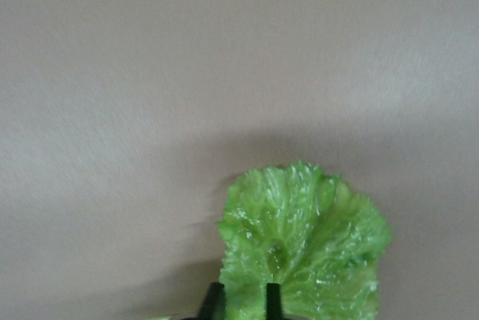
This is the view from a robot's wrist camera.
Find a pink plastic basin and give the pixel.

This photo doesn't show any pink plastic basin.

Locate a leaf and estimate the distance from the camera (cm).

column 303, row 247, 18.2 cm

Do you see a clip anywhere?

no

